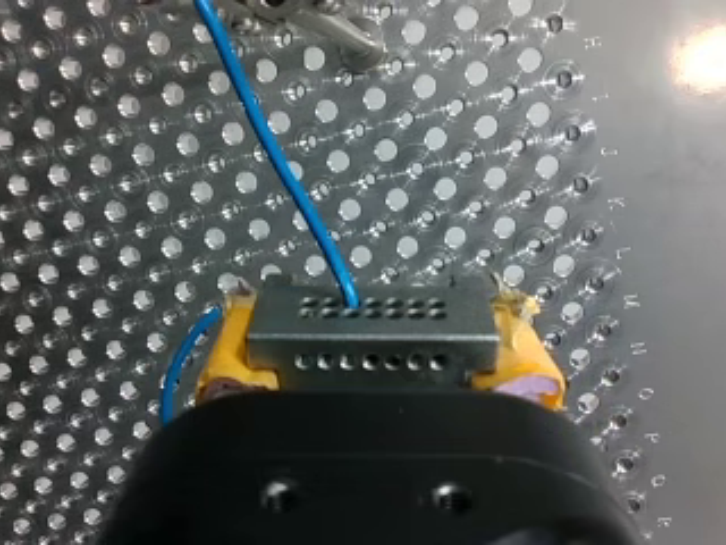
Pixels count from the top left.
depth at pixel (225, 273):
11.6 inches.
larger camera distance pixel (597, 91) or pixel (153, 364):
Pixel (153, 364).
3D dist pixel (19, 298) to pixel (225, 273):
3.9 inches.
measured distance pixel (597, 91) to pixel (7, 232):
10.1 inches.
